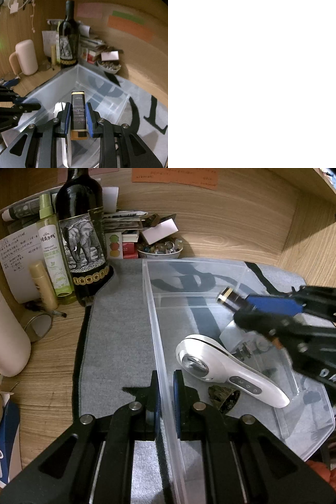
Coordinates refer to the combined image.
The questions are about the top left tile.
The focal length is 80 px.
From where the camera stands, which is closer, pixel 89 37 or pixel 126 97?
pixel 126 97

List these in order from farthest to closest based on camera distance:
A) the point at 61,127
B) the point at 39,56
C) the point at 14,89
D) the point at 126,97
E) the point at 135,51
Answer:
1. the point at 39,56
2. the point at 135,51
3. the point at 14,89
4. the point at 126,97
5. the point at 61,127

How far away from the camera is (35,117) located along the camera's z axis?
16.9 centimetres

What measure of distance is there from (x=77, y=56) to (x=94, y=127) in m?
0.28

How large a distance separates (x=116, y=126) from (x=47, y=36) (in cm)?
41.5

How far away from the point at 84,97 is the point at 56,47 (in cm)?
28.3

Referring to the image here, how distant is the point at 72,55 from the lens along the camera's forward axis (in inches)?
10.68

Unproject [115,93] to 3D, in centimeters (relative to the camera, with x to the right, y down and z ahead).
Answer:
(8.0, 2.2, 19.0)

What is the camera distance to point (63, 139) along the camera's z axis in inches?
4.73

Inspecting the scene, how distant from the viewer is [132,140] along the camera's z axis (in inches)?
1.97

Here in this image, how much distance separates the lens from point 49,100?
0.608 ft

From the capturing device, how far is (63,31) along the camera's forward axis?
21.5 centimetres

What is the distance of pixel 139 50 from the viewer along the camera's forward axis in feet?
0.86

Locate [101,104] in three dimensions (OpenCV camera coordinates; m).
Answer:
(0.053, 0.060, 0.226)

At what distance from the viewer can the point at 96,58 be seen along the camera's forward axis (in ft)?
1.07

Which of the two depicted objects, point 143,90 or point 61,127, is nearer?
point 61,127

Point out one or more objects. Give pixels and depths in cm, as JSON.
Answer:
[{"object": "small dark bottle", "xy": [78, 110], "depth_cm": 11.2}]

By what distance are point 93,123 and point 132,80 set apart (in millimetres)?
370
